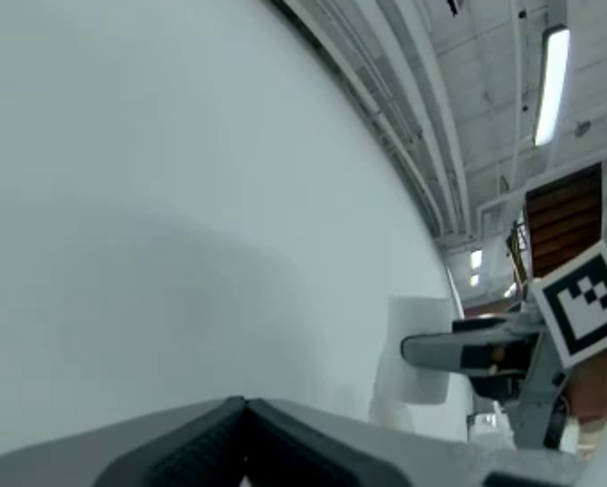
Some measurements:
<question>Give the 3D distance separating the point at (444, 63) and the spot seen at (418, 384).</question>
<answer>Close to 1.98 metres.</answer>
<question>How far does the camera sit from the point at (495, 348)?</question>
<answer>It's 0.18 metres away.</answer>
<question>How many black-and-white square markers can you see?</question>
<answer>One</answer>
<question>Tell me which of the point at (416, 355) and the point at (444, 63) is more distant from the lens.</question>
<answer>I think the point at (444, 63).</answer>
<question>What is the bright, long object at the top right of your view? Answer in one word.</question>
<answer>Light</answer>
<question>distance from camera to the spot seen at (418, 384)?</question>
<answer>Depth: 0.22 metres.</answer>
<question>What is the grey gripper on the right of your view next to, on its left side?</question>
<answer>A white piece of material</answer>
